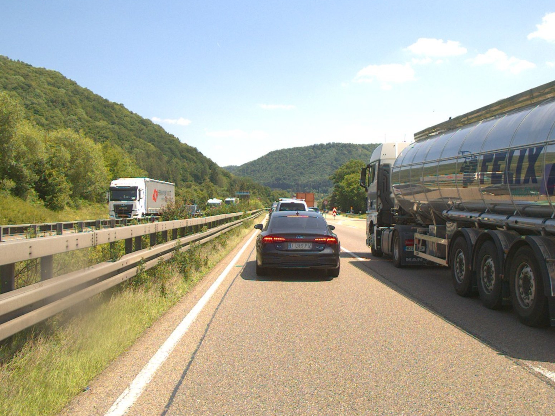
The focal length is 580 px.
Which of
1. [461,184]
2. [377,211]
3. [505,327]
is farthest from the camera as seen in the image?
[377,211]

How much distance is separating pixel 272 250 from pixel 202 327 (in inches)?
177

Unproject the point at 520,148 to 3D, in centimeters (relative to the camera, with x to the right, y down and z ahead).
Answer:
(354, -83, 836)

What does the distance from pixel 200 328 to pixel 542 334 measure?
4282mm

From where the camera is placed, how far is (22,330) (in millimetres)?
4853

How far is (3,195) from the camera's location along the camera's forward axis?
55.3 m

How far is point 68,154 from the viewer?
67.3 m

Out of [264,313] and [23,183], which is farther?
[23,183]

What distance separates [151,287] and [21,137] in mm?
54468

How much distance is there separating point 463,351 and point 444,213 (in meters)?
7.20

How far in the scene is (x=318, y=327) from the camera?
7425 millimetres

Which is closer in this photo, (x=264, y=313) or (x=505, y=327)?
(x=505, y=327)

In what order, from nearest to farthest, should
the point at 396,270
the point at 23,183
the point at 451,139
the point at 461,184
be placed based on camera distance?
1. the point at 461,184
2. the point at 451,139
3. the point at 396,270
4. the point at 23,183

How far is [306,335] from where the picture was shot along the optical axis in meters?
7.00

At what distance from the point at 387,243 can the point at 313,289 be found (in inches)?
249

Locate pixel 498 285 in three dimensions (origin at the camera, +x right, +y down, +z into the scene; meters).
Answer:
(3.42, 1.14, 8.89)

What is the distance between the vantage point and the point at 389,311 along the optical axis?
8655 mm

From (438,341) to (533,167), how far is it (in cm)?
289

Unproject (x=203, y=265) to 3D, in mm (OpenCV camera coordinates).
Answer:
(-1754, 1308, 13803)

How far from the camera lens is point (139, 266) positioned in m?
9.23

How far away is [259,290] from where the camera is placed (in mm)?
10810

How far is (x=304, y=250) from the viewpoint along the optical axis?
462 inches
